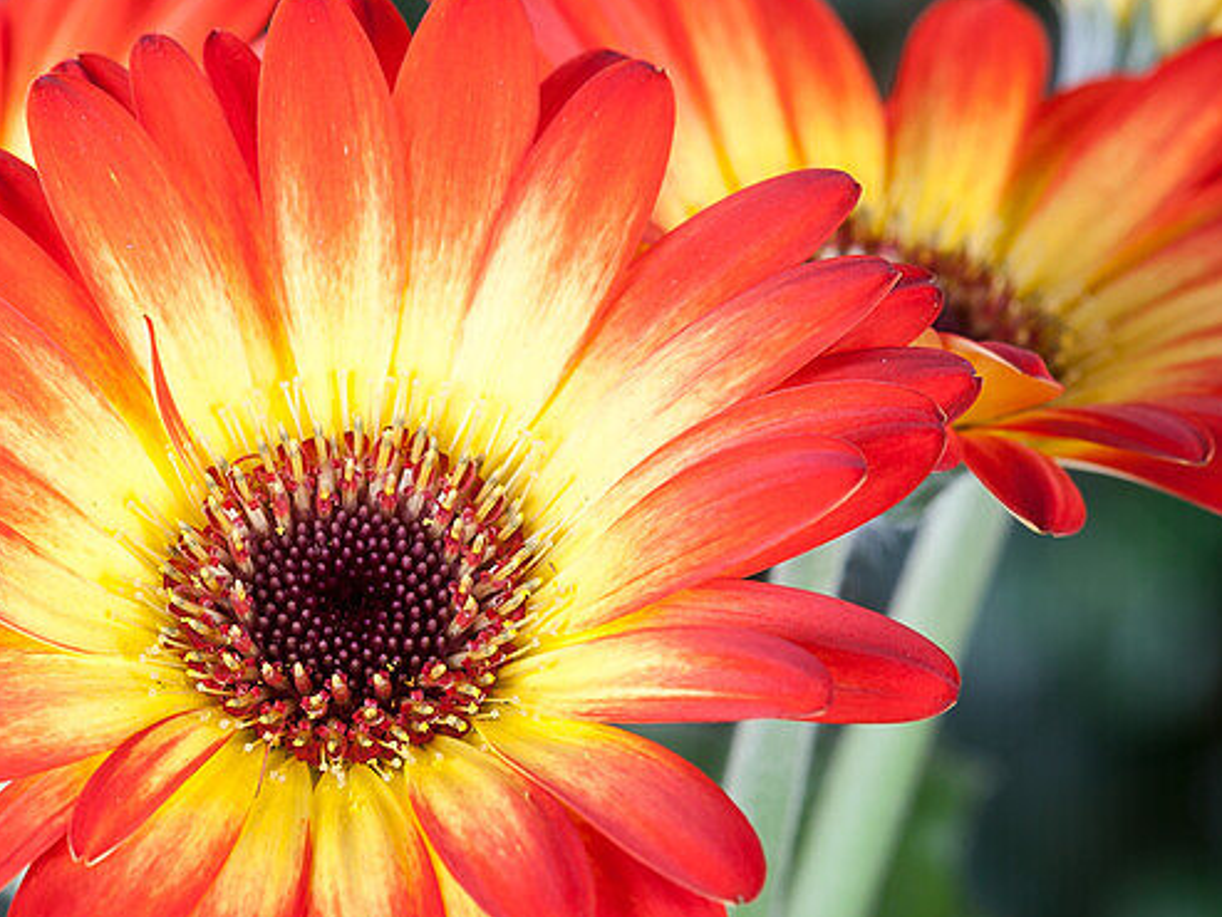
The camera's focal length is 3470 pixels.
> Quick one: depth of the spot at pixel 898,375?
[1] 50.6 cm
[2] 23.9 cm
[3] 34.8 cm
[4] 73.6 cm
[2] 23.9 cm
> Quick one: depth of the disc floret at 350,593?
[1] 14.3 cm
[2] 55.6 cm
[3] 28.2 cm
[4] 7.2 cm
[3] 28.2 cm
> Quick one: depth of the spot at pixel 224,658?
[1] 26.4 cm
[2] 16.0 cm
[1] 26.4 cm
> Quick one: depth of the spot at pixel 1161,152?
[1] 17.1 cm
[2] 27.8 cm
[2] 27.8 cm
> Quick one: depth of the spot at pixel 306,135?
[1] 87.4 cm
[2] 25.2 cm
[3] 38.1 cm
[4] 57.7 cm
[2] 25.2 cm
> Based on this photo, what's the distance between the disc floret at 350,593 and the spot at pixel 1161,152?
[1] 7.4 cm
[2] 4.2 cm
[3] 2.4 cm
[1] 7.4 cm
